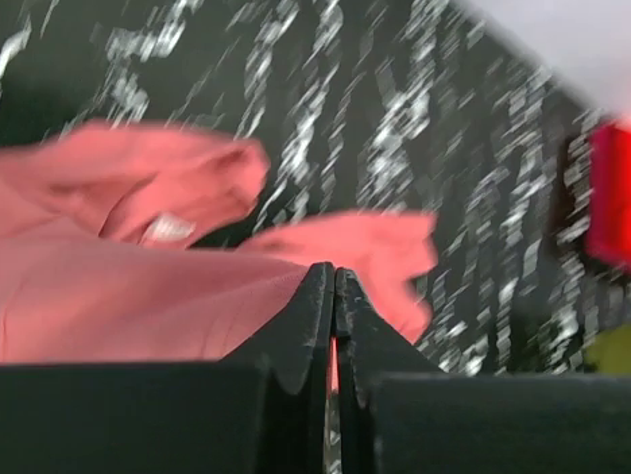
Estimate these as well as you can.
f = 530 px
So how far away from us is the spot at (314, 172) in this picture?
a: 106.4 centimeters b: 152.1 centimeters c: 74.5 centimeters d: 52.1 centimeters
Answer: d
Does the spot at (352, 46) appear closer to the camera than the spot at (541, 309) in this picture?
a: No b: Yes
Answer: b
In this image, which is closer: the spot at (445, 284) or the spot at (564, 397)?
a: the spot at (445, 284) b: the spot at (564, 397)
Answer: b
Checking: how far is the spot at (115, 43) from my camera right now?
a: 62.2 centimeters b: 30.7 centimeters c: 43.7 centimeters
Answer: c
